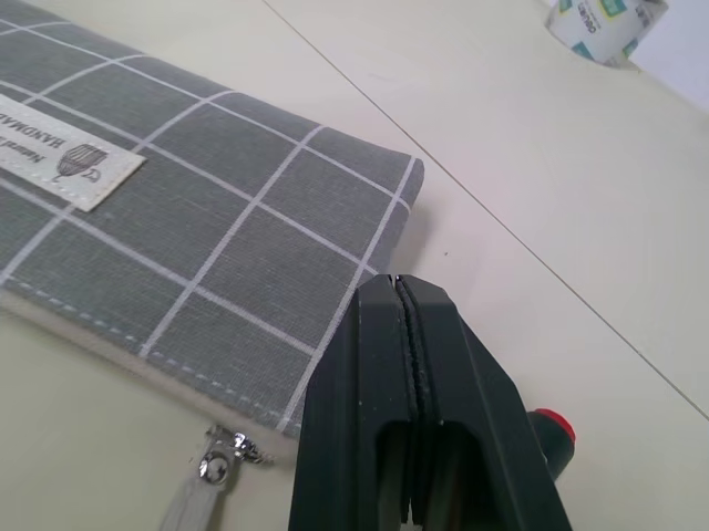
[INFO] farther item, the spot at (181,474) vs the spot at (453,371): The spot at (181,474).
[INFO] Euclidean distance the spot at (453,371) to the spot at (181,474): 0.083 m.
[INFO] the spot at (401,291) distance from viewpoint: 0.089 m.
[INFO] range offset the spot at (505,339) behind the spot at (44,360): 0.055 m.
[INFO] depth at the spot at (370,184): 0.158 m.
